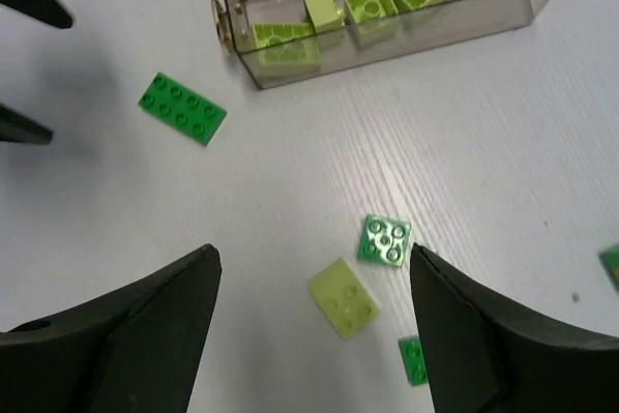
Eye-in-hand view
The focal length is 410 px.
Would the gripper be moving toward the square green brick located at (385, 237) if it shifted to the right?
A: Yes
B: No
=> A: Yes
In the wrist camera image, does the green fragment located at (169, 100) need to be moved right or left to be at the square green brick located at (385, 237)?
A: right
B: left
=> A: right
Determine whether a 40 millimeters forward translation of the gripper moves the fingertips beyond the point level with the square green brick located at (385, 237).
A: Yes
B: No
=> B: No
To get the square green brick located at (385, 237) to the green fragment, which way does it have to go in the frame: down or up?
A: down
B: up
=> B: up
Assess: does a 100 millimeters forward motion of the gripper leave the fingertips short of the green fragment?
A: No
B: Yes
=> B: Yes
